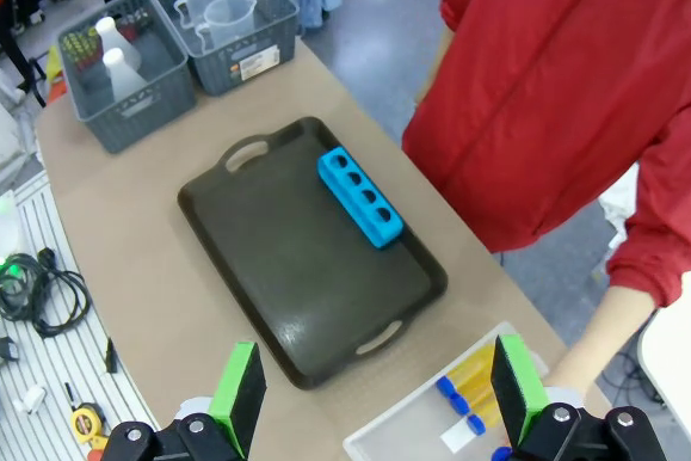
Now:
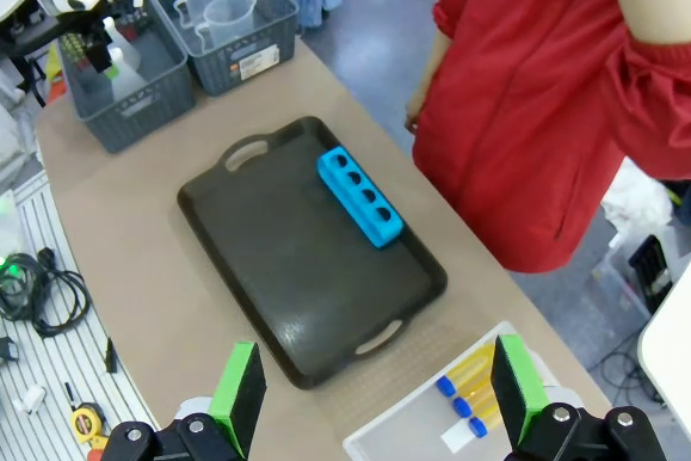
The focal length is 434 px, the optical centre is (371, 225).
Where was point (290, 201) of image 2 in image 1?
[290, 201]
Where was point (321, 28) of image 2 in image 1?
[321, 28]
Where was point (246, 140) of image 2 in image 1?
[246, 140]
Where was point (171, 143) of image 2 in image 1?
[171, 144]
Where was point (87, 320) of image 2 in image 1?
[88, 320]
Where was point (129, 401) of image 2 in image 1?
[129, 401]
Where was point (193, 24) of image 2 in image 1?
[194, 24]
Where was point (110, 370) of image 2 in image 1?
[110, 370]
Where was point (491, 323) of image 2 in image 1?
[491, 323]
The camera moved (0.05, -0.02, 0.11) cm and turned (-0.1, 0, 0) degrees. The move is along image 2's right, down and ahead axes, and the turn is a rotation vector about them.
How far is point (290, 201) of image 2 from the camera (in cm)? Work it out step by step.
Match in image 1: (290, 201)
Lens distortion: small
Corrected for the turn = (290, 201) rotated by (0.1, 0, 0) degrees = (290, 200)
Parallax in y = 200 - 201 = -1 px, too small to triangulate
Depth by eye ≈ 70.8 cm
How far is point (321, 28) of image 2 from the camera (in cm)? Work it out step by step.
Match in image 1: (321, 28)
Lens distortion: too large to triangulate
Depth by eye ≈ 212.6 cm
